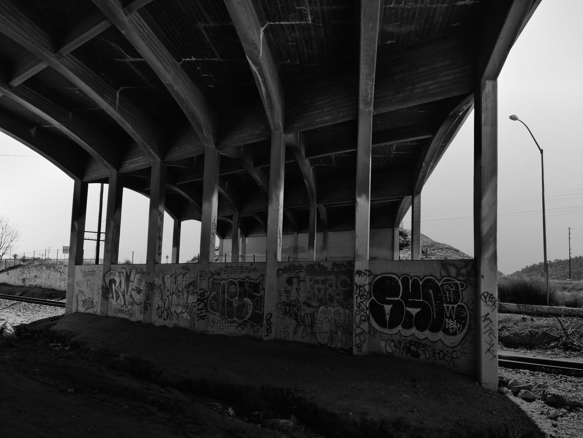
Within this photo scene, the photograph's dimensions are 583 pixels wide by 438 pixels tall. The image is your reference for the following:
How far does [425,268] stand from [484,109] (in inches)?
175

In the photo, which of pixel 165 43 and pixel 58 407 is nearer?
pixel 58 407

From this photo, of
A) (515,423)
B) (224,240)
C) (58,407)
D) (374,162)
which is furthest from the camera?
(224,240)

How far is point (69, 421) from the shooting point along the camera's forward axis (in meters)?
5.61

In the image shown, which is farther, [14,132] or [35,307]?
[35,307]

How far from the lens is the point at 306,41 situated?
1141 centimetres

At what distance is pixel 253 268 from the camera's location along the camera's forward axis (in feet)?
44.0

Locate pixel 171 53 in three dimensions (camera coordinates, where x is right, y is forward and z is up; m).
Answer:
(-3.92, 12.18, 5.39)

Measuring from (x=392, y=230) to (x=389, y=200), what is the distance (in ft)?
19.6

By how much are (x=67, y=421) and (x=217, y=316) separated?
27.8 feet

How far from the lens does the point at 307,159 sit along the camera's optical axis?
61.0ft

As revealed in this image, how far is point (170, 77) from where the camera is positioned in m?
12.1

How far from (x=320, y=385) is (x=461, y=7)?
10274 mm

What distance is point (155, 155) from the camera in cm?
1689

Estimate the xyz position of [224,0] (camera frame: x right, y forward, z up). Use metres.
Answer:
(-1.65, 9.20, 5.38)

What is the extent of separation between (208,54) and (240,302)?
8494mm

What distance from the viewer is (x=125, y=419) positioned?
20.5ft

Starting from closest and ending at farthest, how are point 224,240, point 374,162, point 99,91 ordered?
1. point 99,91
2. point 374,162
3. point 224,240

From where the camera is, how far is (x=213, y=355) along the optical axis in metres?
11.3

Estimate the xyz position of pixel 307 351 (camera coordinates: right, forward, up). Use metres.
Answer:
(0.47, 11.09, -3.95)

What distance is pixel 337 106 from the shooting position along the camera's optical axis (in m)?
12.8

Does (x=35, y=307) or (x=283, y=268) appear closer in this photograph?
(x=283, y=268)

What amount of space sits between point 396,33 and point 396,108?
2.17 meters
